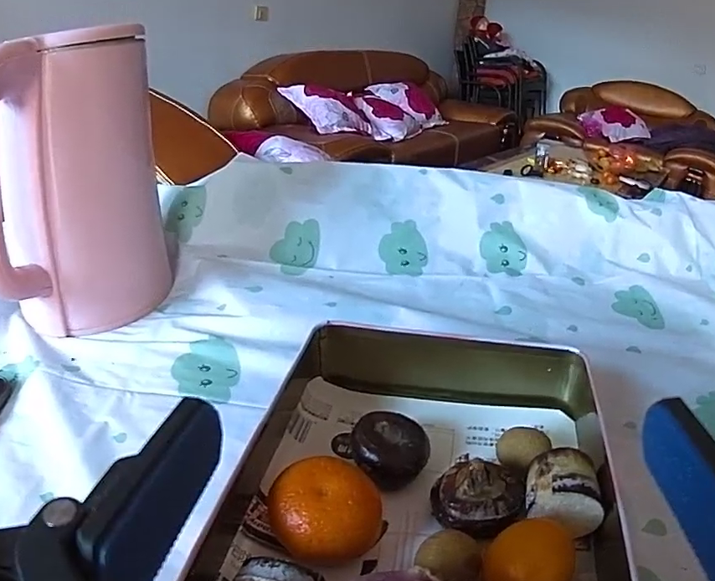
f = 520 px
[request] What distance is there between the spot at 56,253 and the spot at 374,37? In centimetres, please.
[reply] 368.1 centimetres
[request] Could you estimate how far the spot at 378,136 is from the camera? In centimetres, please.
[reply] 263.0 centimetres
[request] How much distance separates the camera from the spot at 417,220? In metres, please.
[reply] 0.476 metres
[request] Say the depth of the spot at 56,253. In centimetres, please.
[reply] 31.6 centimetres
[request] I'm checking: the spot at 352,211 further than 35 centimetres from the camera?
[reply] yes
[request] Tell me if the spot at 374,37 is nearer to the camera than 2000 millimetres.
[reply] no
